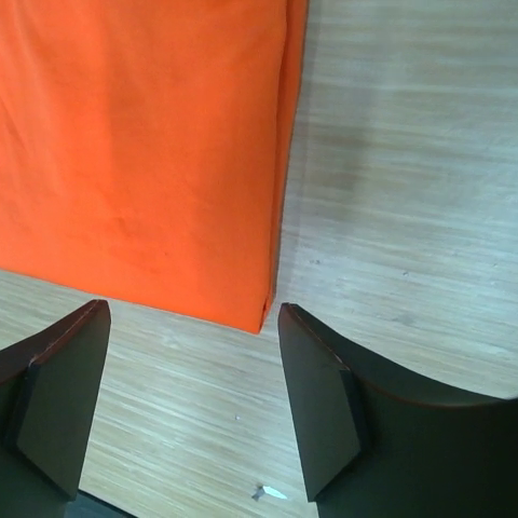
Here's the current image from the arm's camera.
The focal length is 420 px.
1. Q: how far are the fingertips from the orange tee at pixel x=114, y=134?
~4.2 inches
